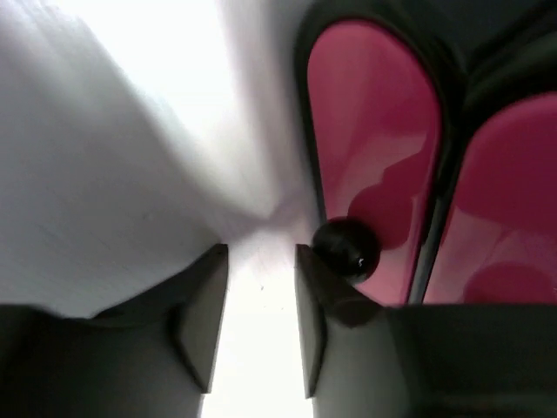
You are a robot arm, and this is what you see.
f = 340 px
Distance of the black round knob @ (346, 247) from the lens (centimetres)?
Maybe 12.5 centimetres.
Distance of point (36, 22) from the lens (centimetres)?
Maybe 7.3 centimetres.
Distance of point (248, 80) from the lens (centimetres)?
Maybe 11.4 centimetres.
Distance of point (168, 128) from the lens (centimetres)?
Maybe 10.5 centimetres.
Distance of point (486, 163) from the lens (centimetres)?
Maybe 8.2 centimetres.
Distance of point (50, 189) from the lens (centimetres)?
Maybe 9.2 centimetres.
